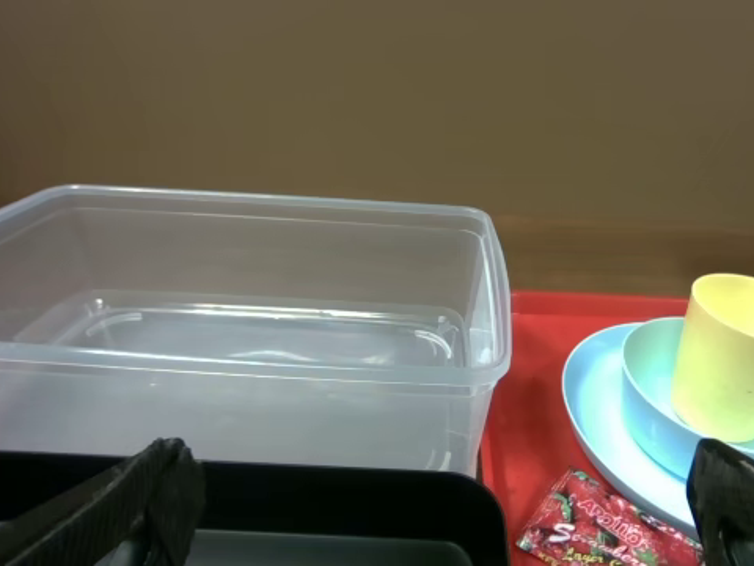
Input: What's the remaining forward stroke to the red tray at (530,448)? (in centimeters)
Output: About 16.3 cm.
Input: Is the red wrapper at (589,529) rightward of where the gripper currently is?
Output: Yes.
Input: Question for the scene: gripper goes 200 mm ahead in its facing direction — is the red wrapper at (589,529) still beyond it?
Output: No.
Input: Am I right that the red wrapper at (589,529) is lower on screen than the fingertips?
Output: Yes.
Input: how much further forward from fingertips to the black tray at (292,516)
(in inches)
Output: About 4.0 in.
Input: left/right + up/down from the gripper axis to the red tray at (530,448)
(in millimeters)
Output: 51 mm right, 153 mm down.
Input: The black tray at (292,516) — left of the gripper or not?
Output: Yes.
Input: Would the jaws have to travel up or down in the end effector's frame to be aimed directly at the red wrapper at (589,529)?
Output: Down.
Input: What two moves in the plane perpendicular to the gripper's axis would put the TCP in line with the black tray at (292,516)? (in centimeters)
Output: 7.4 cm left, 13.8 cm down.
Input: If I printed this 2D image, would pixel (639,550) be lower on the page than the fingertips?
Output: Yes.
